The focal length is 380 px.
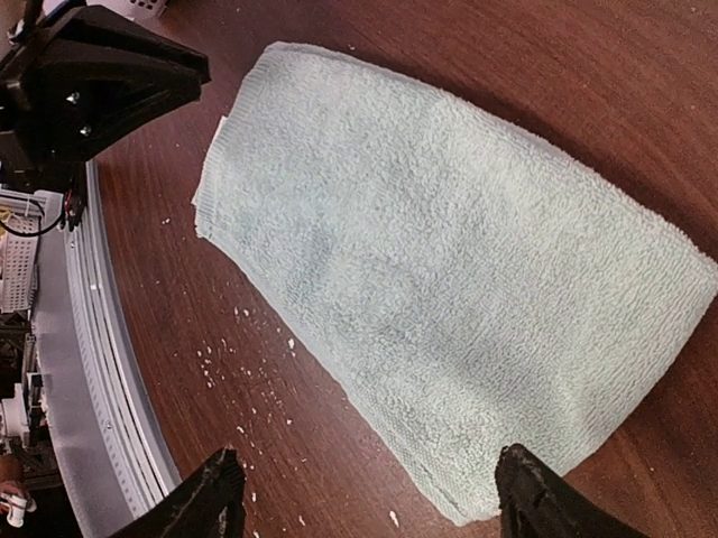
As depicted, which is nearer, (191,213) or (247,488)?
(247,488)

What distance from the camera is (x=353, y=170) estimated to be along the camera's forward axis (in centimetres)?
16.0

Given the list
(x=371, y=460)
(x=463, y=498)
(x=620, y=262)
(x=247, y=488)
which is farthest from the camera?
(x=247, y=488)

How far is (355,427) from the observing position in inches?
6.83

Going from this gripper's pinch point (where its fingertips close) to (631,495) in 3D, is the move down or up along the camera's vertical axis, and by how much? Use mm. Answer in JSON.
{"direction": "down", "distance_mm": 34}

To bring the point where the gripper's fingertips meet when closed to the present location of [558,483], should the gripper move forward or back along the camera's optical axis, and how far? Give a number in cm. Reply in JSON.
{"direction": "back", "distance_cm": 2.6}

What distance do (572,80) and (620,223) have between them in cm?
7.1

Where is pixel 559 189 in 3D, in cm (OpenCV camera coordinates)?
(6.4, -2.5, 11.2)

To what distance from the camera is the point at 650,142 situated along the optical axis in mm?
112

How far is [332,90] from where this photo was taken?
16.8 centimetres

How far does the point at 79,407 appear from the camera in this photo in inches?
16.33

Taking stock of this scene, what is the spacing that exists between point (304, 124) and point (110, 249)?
0.318 m

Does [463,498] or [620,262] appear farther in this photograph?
[463,498]

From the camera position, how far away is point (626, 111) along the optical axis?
11.7cm

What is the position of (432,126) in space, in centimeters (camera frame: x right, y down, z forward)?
(2.6, -5.5, 14.0)

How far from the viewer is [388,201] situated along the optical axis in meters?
0.150

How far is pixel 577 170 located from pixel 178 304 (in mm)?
267

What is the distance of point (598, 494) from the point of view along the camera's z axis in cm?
11.1

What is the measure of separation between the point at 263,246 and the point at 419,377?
10.5cm

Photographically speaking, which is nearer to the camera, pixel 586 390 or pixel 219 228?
pixel 586 390

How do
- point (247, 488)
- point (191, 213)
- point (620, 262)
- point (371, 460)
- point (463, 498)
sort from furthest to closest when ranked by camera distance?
point (191, 213), point (247, 488), point (371, 460), point (463, 498), point (620, 262)

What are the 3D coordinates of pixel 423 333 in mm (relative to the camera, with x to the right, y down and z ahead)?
(22, 25, 141)

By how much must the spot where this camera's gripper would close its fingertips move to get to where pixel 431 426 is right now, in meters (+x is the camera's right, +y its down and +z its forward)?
(0.024, 0.007, 0.045)

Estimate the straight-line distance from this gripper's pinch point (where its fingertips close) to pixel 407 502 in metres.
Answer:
0.085

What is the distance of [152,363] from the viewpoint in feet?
0.939

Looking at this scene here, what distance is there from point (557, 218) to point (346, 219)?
0.086 meters

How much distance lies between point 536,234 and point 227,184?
0.561 feet
